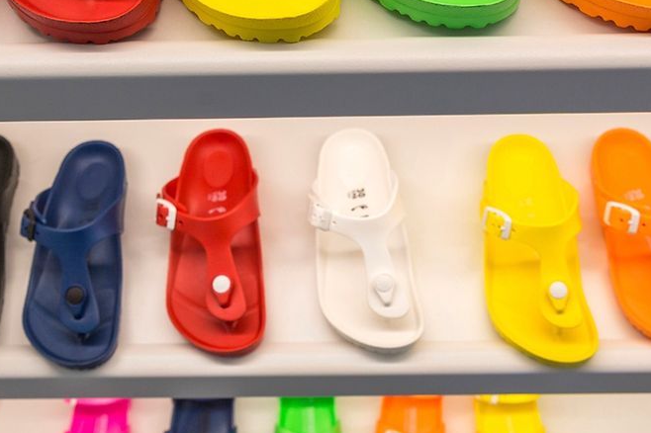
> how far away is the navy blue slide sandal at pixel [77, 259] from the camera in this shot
91.8 centimetres.
